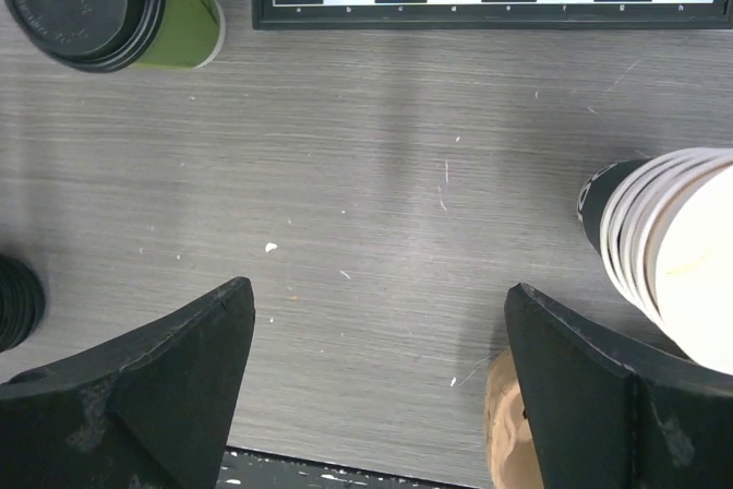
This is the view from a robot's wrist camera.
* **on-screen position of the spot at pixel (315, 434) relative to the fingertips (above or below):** below
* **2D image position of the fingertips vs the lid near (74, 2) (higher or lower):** lower
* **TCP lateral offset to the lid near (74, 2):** left 16.3 centimetres
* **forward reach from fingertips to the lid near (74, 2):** 17.2 centimetres
